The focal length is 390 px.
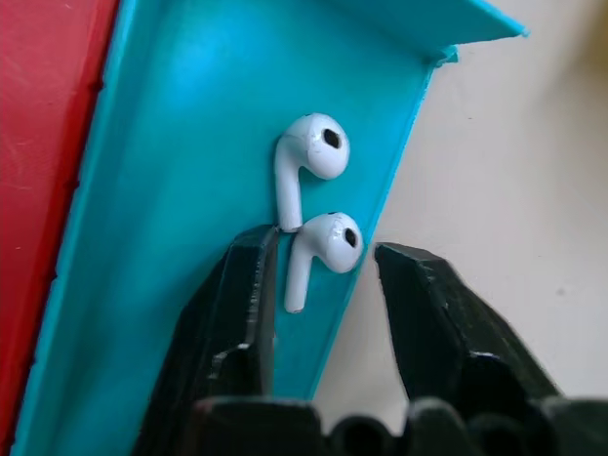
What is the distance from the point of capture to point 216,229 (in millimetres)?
100

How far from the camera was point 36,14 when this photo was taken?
63mm

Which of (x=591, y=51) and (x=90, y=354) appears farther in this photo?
(x=591, y=51)

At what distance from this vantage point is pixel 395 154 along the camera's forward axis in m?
0.108

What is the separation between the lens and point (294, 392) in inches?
4.51

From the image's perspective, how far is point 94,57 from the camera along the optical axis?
66 millimetres

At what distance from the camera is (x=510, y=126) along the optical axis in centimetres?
12.0

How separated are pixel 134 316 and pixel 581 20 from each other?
0.154m

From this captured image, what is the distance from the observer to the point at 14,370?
0.241ft

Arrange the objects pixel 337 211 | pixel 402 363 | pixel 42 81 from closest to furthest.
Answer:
pixel 42 81
pixel 402 363
pixel 337 211

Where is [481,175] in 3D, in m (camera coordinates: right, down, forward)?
(0.055, -0.016, 0.120)

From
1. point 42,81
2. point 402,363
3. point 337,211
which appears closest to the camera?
point 42,81

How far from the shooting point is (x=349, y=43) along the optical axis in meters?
0.098

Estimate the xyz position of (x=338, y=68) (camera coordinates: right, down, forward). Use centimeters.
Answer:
(0.9, -4.0, 9.8)

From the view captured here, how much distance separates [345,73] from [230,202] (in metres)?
0.044

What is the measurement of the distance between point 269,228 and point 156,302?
3.4 cm

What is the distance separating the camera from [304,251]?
4.15 inches

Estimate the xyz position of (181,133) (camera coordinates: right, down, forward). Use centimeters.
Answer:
(-2.9, -2.2, 9.0)

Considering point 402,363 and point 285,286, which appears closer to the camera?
point 402,363

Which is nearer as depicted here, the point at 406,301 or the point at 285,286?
the point at 406,301

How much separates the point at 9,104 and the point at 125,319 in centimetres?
5.3

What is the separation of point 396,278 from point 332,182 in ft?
0.102
